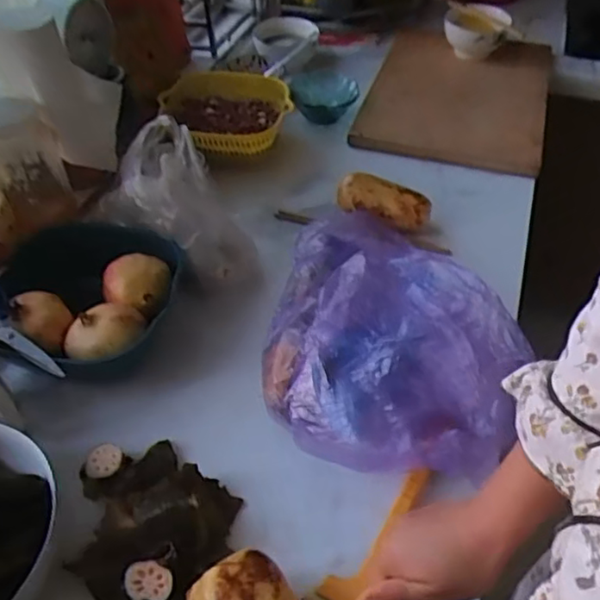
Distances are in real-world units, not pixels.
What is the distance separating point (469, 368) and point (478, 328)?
0.168 ft

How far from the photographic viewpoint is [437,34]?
1197mm

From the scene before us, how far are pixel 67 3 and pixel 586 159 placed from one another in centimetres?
91.4

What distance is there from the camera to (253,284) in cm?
76.9

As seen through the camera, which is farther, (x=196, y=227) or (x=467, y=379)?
(x=196, y=227)

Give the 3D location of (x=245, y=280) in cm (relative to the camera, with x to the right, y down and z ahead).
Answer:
(-6.6, -2.4, 76.3)

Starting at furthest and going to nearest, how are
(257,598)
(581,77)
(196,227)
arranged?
(581,77) → (196,227) → (257,598)

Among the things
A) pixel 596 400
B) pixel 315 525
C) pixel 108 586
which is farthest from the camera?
pixel 315 525

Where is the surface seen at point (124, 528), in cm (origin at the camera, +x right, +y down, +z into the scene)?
(-15.3, 19.9, 55.7)

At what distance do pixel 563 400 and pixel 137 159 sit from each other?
49.6cm

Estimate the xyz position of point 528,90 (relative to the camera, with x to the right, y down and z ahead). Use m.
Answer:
(0.415, -0.380, 1.106)

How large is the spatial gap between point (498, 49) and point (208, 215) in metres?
0.712

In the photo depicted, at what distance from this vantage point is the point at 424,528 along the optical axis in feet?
1.561

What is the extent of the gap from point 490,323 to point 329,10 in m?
0.749

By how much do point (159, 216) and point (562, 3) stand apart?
1.238 meters

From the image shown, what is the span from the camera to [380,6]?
1.186 m

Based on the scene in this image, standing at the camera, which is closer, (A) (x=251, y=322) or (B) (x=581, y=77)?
(A) (x=251, y=322)

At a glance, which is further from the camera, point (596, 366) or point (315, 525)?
point (315, 525)

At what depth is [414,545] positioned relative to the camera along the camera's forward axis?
47.0 centimetres

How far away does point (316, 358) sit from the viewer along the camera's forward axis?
1.845 ft

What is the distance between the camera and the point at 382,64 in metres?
1.078

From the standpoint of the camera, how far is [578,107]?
1.119 m

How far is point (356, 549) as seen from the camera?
0.584m
